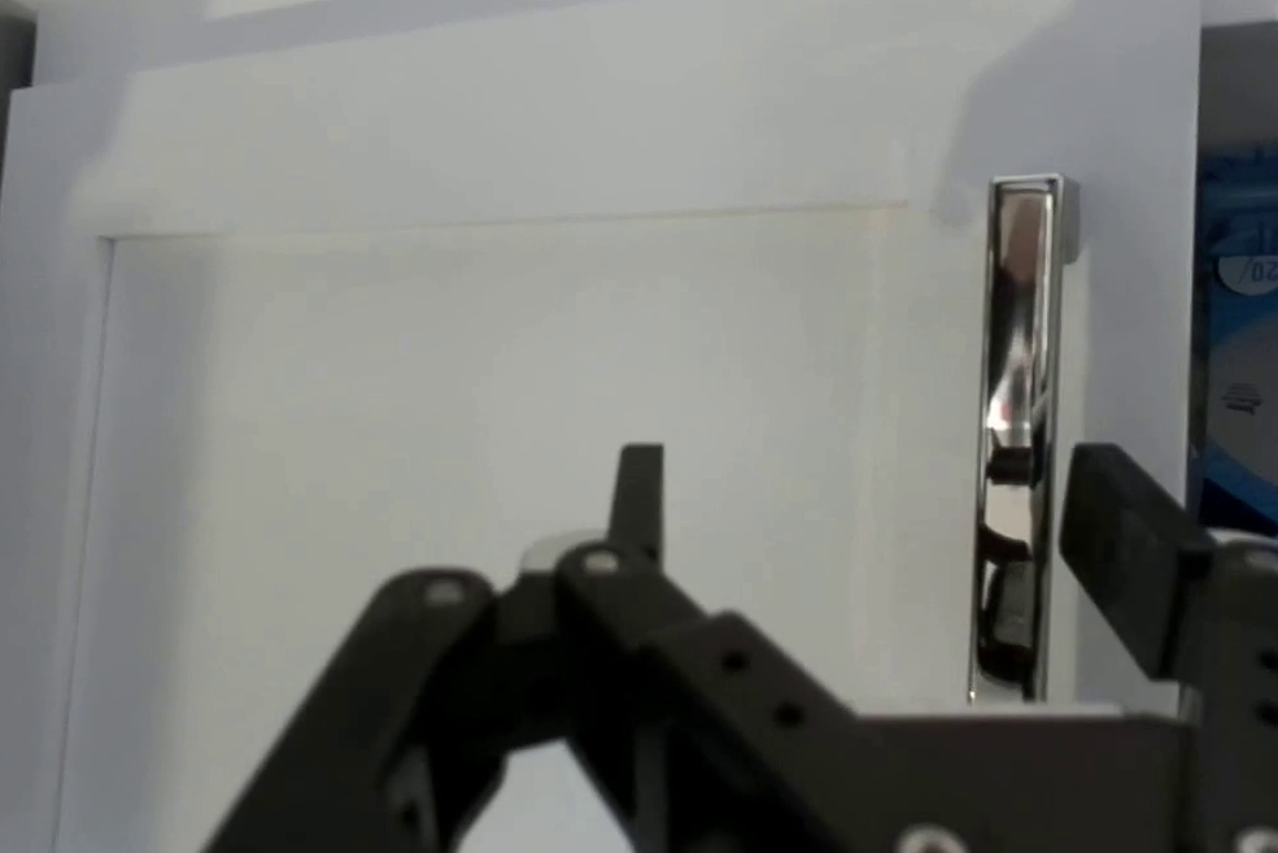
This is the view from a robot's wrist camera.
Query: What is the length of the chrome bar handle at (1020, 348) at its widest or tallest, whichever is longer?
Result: Somewhere around 3.8 in.
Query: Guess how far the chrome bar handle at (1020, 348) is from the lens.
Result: 7.0 in or so.
